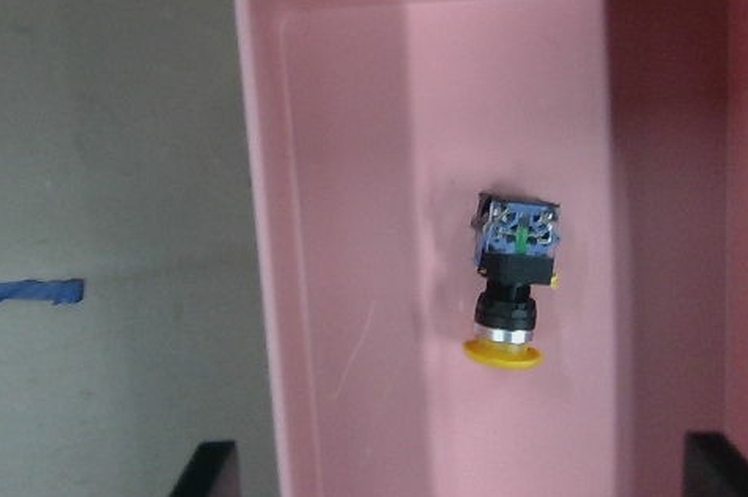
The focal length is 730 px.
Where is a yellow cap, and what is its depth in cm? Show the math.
Position in the image: (490, 353)
Edges: (464, 350), (541, 360)
Apparent size = √((541 - 464)² + (360 - 350)²) = 78 px
Actual size ≈ 3.6 cm
Depth = focal length · actual size / apparent size = 730 · 3.6 / 78 = 33.7 cm
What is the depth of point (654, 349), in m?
0.380
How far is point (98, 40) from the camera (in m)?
0.330
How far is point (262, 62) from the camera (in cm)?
26.6
